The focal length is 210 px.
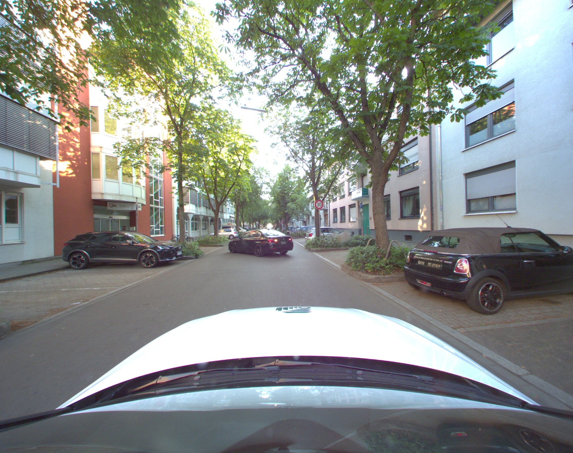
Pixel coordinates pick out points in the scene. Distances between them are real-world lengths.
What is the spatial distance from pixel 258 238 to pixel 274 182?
81.6 ft

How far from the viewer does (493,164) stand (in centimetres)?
876

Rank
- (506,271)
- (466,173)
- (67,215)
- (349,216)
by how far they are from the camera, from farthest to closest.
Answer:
(349,216) → (67,215) → (466,173) → (506,271)

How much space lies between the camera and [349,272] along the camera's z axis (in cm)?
688

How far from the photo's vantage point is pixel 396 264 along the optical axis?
20.3ft

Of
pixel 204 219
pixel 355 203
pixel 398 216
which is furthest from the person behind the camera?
pixel 204 219

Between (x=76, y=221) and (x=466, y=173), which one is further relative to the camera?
(x=76, y=221)

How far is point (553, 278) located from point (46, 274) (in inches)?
555

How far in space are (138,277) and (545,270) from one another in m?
10.3

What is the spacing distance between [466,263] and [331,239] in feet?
35.0

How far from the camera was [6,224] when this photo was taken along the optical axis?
10.0m

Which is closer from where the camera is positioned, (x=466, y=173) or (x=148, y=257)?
(x=148, y=257)

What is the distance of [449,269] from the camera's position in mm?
3881

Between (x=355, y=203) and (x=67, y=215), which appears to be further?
(x=355, y=203)

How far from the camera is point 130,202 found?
49.3 ft

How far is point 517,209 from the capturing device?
7.94 m

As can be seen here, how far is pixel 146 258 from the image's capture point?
8.93 metres

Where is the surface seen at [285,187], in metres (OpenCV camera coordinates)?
(-0.98, -6.56, 37.85)

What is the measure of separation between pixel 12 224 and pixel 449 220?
19.9 metres

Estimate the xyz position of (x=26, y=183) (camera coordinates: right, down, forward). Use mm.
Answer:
(-10308, -1597, 8367)

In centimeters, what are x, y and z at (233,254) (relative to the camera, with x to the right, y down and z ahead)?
(-339, 169, 1279)

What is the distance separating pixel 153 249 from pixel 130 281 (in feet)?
8.17

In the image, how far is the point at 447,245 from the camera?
13.6 feet
